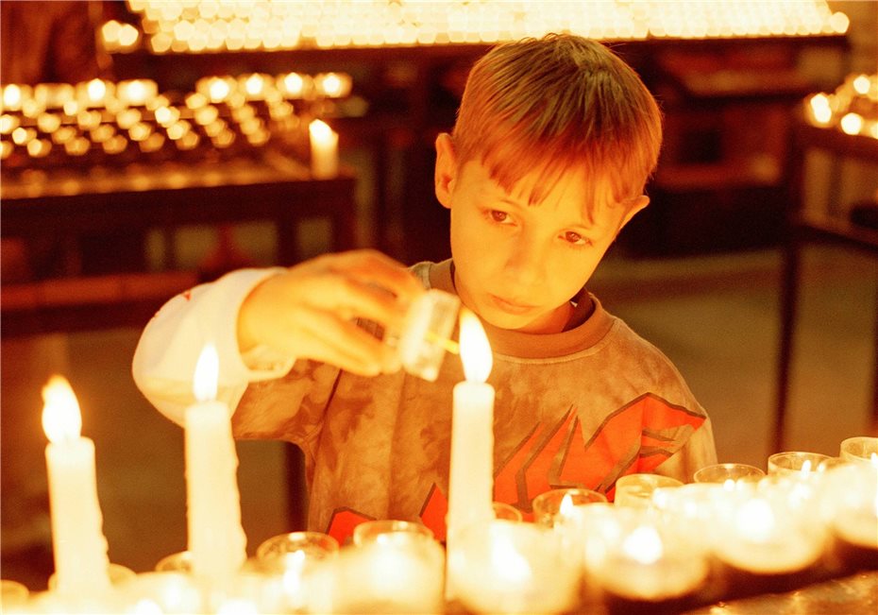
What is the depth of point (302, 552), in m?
1.186
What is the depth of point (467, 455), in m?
1.175
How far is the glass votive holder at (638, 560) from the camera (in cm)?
117.5
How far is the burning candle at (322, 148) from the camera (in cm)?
228.7
